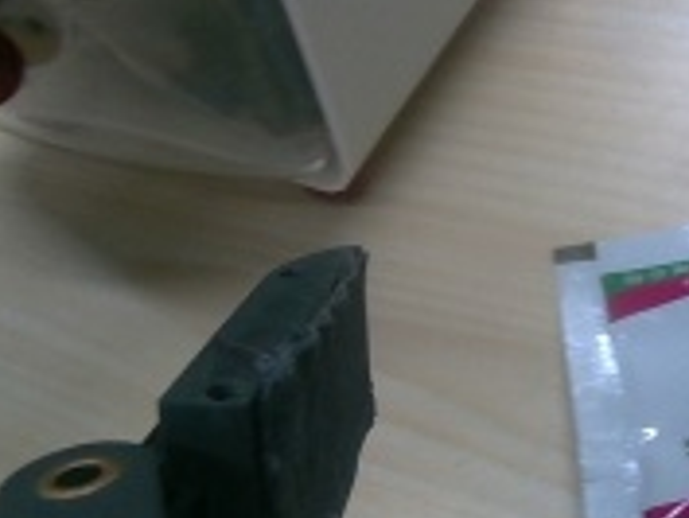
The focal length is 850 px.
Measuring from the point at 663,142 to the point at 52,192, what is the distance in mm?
158

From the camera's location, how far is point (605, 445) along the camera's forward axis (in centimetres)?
14.9

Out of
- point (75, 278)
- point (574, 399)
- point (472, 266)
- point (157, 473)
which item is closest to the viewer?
point (157, 473)

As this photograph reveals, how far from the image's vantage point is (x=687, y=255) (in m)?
0.17

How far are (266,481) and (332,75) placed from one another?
11.2cm

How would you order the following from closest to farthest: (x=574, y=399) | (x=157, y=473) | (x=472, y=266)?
1. (x=157, y=473)
2. (x=574, y=399)
3. (x=472, y=266)

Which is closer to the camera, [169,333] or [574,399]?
[574,399]

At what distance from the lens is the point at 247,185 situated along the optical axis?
224 mm

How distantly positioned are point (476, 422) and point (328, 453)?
0.08m

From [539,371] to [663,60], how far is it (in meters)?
0.10

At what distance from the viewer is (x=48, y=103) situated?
202 millimetres

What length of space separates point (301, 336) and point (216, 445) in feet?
0.05

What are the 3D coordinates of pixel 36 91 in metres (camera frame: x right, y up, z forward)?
(-0.065, 0.036, 0.201)

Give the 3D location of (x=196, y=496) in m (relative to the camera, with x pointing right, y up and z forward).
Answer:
(-0.011, -0.019, 0.072)

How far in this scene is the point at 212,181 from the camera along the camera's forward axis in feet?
0.75

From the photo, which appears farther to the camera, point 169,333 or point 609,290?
point 169,333

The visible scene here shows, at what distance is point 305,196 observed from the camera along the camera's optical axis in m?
0.22

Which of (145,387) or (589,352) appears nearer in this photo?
(589,352)

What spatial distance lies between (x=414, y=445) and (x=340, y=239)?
0.06m

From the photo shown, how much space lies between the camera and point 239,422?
2.75 inches

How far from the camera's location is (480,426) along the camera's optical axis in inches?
6.38

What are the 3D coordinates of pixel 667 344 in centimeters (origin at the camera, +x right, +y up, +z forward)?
(6.3, -1.7, 15.7)

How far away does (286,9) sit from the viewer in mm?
154
